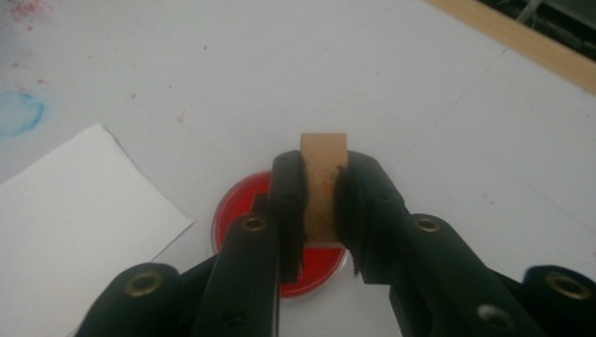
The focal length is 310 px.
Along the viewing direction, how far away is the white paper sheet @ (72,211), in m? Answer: 0.183 m
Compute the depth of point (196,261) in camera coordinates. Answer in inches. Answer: 6.9 in
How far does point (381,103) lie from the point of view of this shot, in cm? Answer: 25.4 cm
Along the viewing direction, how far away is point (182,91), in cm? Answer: 24.0 cm
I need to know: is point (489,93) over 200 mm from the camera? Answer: yep
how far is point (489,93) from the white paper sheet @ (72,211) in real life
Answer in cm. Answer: 33.6 cm
